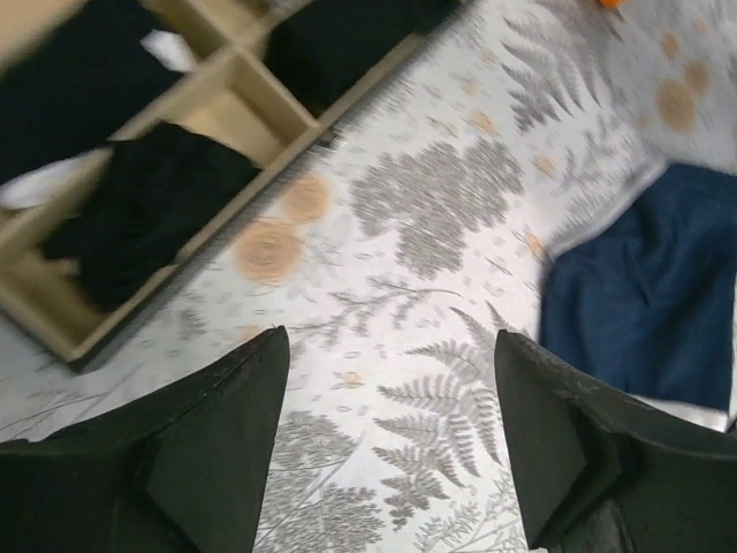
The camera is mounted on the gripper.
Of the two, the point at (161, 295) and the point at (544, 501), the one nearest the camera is the point at (544, 501).
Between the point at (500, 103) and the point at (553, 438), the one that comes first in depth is the point at (553, 438).
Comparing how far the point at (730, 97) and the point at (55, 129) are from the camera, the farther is the point at (730, 97).
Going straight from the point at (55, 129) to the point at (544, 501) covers 24.8cm.
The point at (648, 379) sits 34.9cm from the camera.
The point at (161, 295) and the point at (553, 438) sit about 20.6cm from each other.
